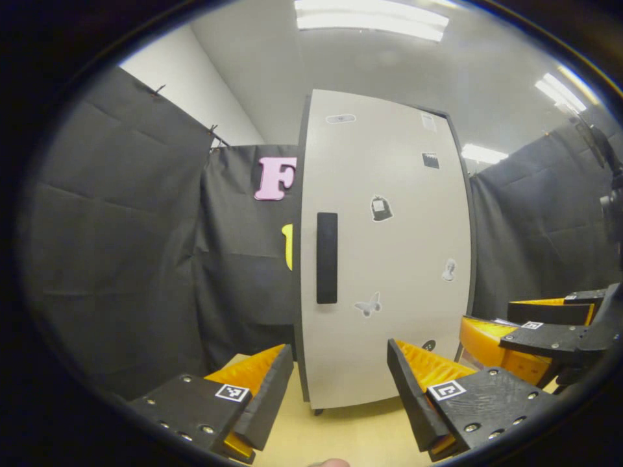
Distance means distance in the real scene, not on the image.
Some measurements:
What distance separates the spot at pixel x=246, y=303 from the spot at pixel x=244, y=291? 6.9cm.
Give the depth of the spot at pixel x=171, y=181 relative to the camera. 85.5cm.
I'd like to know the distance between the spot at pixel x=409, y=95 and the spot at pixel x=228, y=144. 196.1cm.
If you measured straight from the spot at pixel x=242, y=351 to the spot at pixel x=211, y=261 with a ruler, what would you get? 55.2cm.
